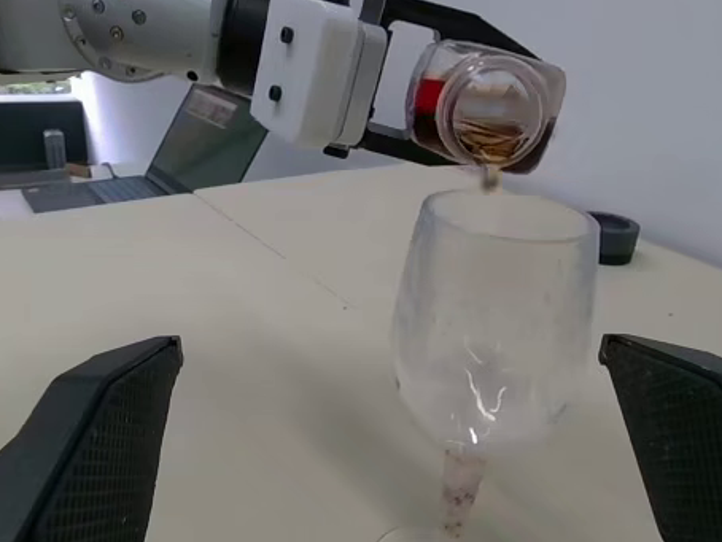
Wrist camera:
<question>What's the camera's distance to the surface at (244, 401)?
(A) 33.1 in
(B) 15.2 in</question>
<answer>B</answer>
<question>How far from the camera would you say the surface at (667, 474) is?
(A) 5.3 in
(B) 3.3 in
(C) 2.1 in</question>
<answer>B</answer>
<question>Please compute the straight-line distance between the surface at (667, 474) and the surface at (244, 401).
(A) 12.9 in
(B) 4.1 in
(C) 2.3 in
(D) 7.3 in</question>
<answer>A</answer>
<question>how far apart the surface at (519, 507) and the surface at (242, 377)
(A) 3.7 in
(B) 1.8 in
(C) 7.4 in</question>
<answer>C</answer>
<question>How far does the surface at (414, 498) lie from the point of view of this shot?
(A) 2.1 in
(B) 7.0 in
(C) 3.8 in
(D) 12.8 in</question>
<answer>D</answer>
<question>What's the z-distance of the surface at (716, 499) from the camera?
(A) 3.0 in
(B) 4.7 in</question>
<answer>A</answer>
